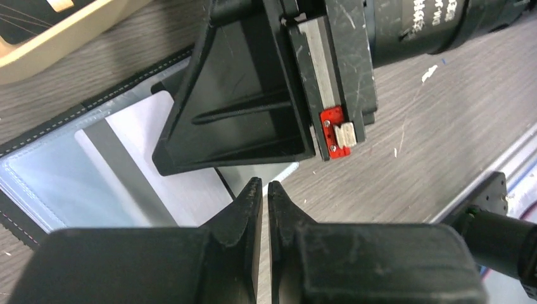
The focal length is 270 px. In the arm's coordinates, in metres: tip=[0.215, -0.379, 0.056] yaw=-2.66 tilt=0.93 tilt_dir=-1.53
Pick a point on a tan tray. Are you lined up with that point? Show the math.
Tan tray: pixel (26, 57)
Spot straight below the gripper: (235, 177)
Gap right in the image ≈ -0.097 m
Gap up in the image ≈ 0.055 m
Image right, in the arm's axes = (cos(yaw), sin(yaw)) = (cos(-2.66), sin(-2.66)) = (-0.886, -0.463)
Image up, in the arm's axes = (-sin(yaw), cos(yaw)) = (0.463, -0.886)
Move = gap right × image right + gap up × image up = -0.097 × (-0.886, -0.463) + 0.055 × (0.463, -0.886) = (0.111, -0.004) m
New position = tip + move = (0.215, -0.379) + (0.111, -0.004) = (0.326, -0.383) m
Length of the move = √(0.111² + (-0.004)²) = 0.111 m
Lined up (within 0.02 m)? 0.111 ≥ 0.02, so no
